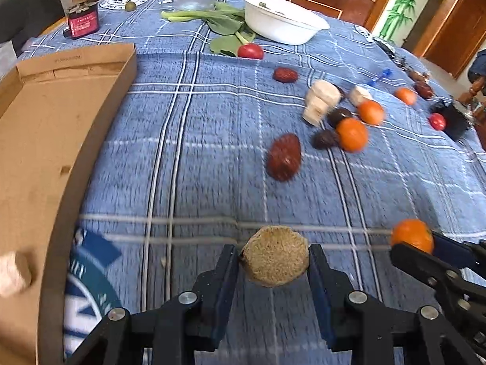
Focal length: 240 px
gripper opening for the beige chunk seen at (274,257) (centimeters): 3.1
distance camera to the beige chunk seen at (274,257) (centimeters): 10.7
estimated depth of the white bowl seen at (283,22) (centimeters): 28.5
